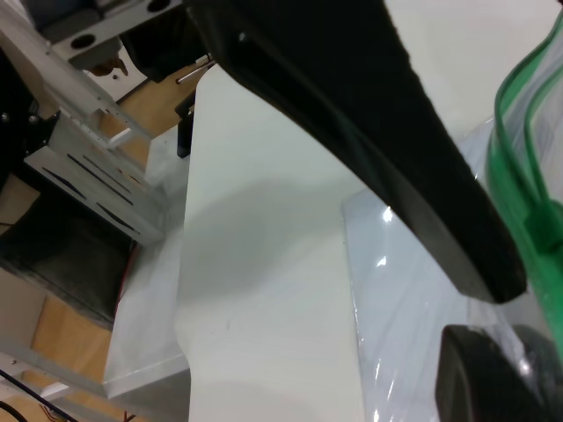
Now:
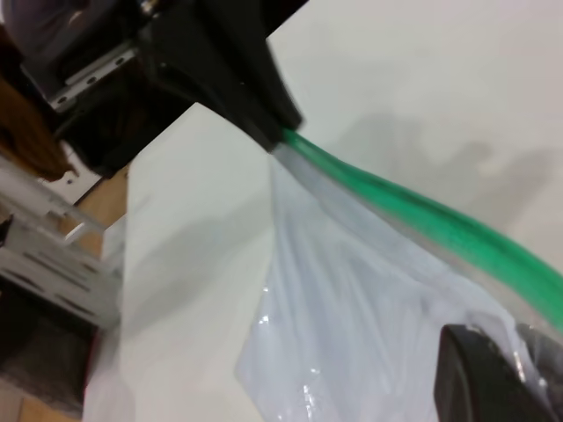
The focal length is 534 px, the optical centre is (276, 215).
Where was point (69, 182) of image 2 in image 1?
[114, 78]
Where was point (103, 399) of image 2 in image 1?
[135, 319]
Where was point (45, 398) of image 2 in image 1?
[75, 306]
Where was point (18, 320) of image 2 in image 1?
[57, 224]
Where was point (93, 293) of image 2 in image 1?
[135, 207]
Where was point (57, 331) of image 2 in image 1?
[95, 241]
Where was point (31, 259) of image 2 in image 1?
[75, 163]
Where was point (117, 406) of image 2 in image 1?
[149, 330]
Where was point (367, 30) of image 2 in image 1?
out of view
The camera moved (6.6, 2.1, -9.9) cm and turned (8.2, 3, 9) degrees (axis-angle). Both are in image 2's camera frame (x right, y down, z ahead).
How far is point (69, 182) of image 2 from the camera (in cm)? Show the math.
Same point in image 1: (114, 78)
Lens distortion: small
With the camera's turn undone = (114, 78) rotated by (-8.2, -3, -9) degrees = (74, 184)
Shift in x = 74 - 69 = 5 px, too small to triangulate
Estimated depth ≈ 321.4 cm
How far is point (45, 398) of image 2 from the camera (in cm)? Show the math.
Same point in image 1: (75, 306)
Lens distortion: small
With the camera's turn undone = (75, 306) rotated by (-8.2, -3, -9) degrees = (58, 425)
Shift in y = 425 - 398 = 27 px
Pixels from centre = 425 - 215 = 210 px
Depth = (focal length · move down - pixels from centre · move ahead) / shift = (534 · 2.1 - 210 · (-9.9)) / 27 = (1121.4 - (-2079)) / 27 = 3200.4 / 27 = 118.5 cm
